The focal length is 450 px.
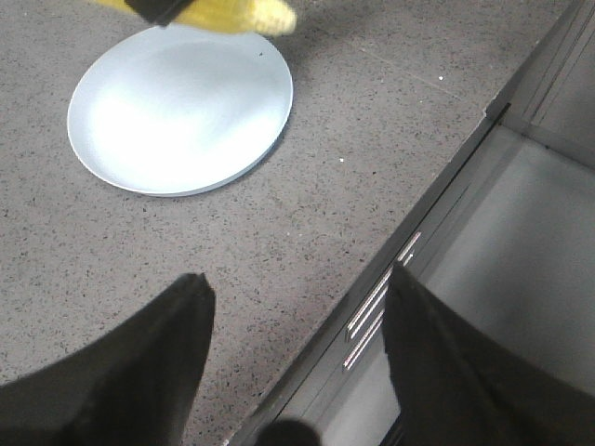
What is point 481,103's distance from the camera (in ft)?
1.224

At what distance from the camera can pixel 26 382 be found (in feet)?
0.227

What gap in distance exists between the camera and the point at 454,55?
0.401m

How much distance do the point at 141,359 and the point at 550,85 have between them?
130.1 centimetres

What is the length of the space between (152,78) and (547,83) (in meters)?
1.076

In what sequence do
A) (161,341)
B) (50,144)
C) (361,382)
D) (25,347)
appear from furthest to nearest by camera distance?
1. (361,382)
2. (50,144)
3. (25,347)
4. (161,341)

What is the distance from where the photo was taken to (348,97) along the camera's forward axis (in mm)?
387

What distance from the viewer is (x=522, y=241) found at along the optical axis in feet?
3.966

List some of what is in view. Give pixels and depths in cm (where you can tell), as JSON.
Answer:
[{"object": "corn", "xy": [231, 14]}, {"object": "plate", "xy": [176, 112], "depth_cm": 38.8}]

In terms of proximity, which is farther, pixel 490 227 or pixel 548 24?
pixel 490 227

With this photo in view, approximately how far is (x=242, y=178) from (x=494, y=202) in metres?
1.086

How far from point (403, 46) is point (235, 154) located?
0.183 metres

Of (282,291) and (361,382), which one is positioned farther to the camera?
(361,382)

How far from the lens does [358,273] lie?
0.310 metres

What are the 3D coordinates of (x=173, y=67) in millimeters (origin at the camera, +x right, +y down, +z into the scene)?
(-113, -122, 414)

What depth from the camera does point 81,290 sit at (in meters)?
0.318

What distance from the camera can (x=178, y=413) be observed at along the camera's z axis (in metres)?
0.098

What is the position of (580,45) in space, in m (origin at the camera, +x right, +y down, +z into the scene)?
(0.633, -0.351, 1.030)
